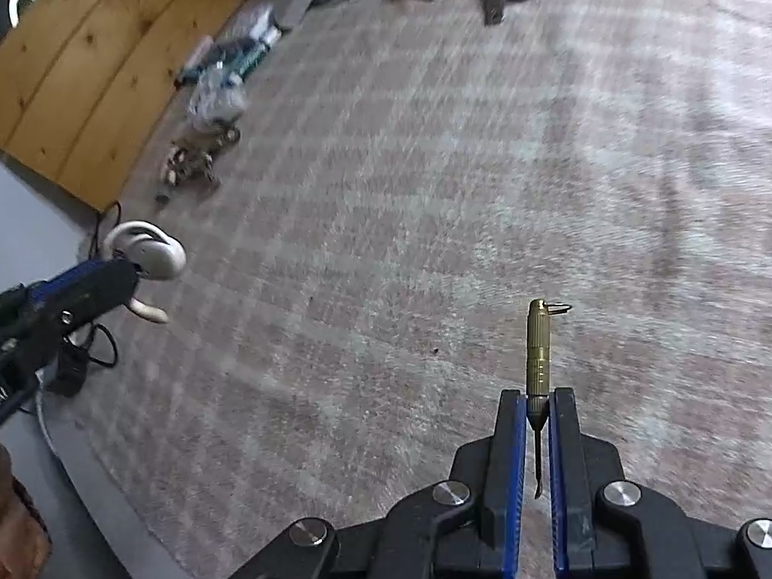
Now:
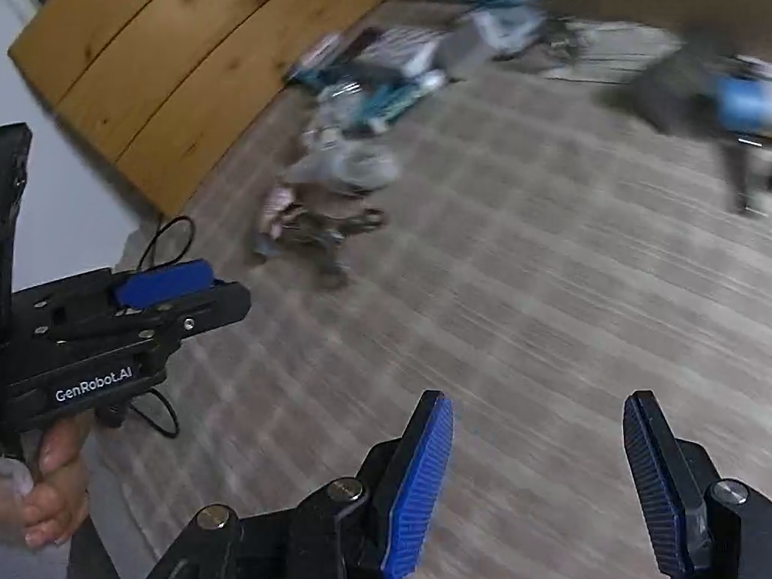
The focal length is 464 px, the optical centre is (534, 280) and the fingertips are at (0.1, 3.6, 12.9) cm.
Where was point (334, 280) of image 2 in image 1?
[209, 189]
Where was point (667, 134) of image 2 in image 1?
out of view
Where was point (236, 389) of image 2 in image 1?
[150, 299]
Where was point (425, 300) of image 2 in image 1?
[264, 171]
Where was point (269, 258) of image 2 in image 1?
[170, 199]
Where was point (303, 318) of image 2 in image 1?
[190, 225]
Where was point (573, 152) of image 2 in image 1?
[365, 37]
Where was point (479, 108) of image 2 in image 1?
[304, 40]
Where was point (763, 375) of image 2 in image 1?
[509, 120]
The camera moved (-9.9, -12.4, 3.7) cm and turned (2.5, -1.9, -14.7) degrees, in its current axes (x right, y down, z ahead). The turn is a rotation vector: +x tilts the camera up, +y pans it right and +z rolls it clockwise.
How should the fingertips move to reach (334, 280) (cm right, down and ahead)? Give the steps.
In image 1: (209, 189)
Lens distortion: too large to triangulate
Depth by eye ≈ 28.2 cm
Right of the camera ≈ -13.0 cm
Down from the camera ≈ 0.0 cm
Offset = (right, down, depth) − fingertips = (-13.0, 0.0, 28.2) − (0.1, 3.6, 12.9) = (-13.1, -3.6, 15.3) cm
Between the fingers? no
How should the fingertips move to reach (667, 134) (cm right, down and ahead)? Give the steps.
In image 1: out of view, so can't triangulate
Depth by eye ≈ 28.8 cm
Right of the camera ≈ 8.8 cm
Down from the camera ≈ -9.7 cm
Offset = (right, down, depth) − fingertips = (8.8, -9.7, 28.8) − (0.1, 3.6, 12.9) = (8.7, -13.3, 15.9) cm
Between the fingers? no
